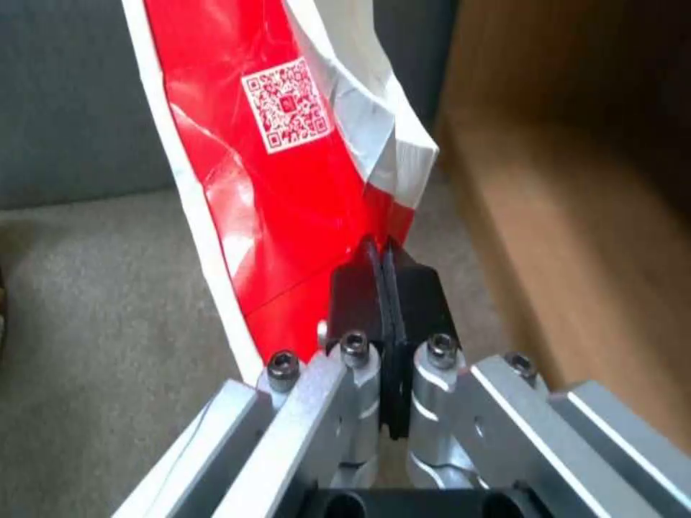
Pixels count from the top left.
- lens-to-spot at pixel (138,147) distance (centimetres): 40.9
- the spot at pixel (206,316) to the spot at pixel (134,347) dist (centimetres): 7.0
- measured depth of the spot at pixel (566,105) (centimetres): 43.9
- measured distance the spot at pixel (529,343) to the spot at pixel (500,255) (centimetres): 7.2
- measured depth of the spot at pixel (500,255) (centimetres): 35.5
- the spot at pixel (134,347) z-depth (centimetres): 34.2
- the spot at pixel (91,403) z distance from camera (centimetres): 31.5
